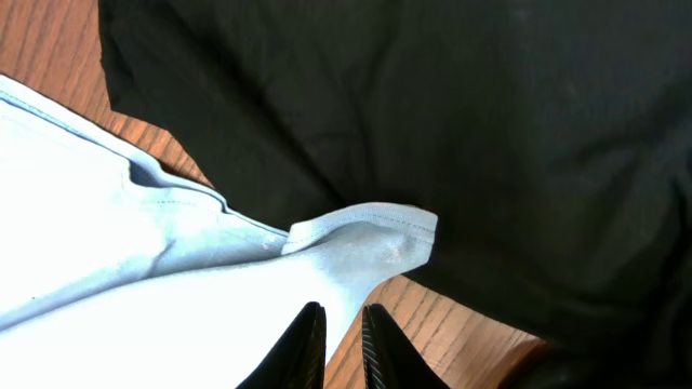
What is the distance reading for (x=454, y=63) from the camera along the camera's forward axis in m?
0.19

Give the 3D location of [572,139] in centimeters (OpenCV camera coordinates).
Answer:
(12.6, -2.9, 19.0)

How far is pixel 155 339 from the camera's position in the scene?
0.21 metres

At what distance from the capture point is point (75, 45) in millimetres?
202

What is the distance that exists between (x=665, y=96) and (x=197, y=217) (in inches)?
10.55

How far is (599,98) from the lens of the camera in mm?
186

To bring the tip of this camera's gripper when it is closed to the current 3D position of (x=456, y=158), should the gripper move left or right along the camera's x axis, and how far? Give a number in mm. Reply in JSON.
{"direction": "right", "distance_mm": 64}

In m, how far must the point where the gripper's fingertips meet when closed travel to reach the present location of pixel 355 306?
0.11

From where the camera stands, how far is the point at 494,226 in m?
0.20

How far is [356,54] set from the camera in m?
0.19

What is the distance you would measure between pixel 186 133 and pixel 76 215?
0.319ft

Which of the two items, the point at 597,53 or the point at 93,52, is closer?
the point at 597,53

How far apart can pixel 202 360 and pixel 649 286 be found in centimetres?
26.8

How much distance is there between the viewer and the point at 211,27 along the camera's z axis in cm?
19.2

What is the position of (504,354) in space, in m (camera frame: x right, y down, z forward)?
(0.101, 0.101, 0.217)

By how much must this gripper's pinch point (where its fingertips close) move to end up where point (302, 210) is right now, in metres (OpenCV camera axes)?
(-0.023, -0.025, 0.104)

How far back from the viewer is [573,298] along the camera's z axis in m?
0.20

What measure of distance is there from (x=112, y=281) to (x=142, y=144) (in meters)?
0.09

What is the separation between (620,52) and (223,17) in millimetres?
212

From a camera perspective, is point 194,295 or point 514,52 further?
point 194,295

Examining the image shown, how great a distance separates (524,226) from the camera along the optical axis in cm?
20.0

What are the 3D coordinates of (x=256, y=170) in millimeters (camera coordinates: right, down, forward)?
(-47, -12, 192)

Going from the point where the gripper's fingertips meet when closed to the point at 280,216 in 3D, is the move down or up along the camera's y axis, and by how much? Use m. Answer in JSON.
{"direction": "up", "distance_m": 0.021}

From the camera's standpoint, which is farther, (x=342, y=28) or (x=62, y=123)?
(x=62, y=123)

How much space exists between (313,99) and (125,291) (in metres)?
0.16
